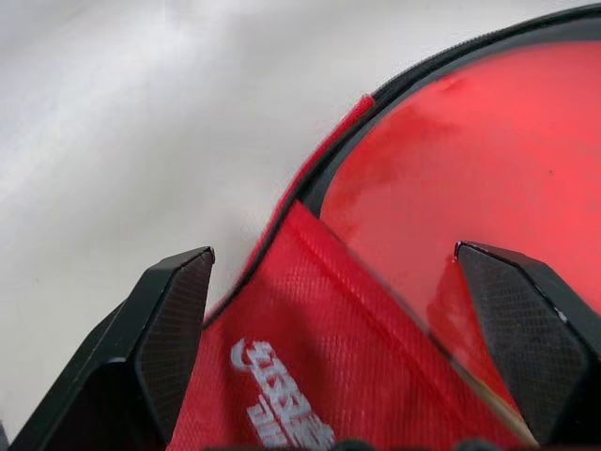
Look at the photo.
**Point 414,166 — depth?**
120 mm.

**Let me know the depth of point 424,95.**
130 mm.

**What is the depth value of point 419,316?**
109 mm.

**How far back is point 422,71 relative to point 337,337, as seen by the camera?**
47 mm.

**Please identify which of point 329,158 and point 496,260 is nearest the camera.**
Point 496,260.

**Between point 422,71 and point 419,316, how far is it?**
102 mm.

